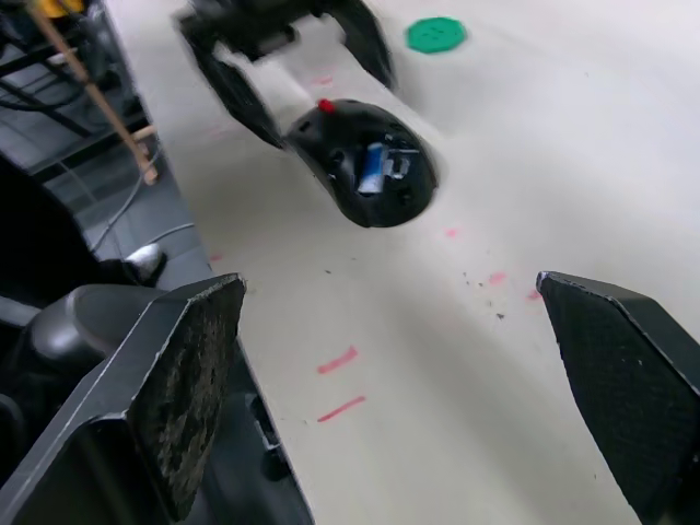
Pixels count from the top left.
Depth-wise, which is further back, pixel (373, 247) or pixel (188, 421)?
pixel (373, 247)
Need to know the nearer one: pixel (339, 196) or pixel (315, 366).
pixel (315, 366)
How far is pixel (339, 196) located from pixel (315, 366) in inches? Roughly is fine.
4
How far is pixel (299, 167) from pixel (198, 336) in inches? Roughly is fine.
9
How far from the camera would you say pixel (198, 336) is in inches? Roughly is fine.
3
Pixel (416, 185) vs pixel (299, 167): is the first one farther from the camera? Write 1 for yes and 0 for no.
0
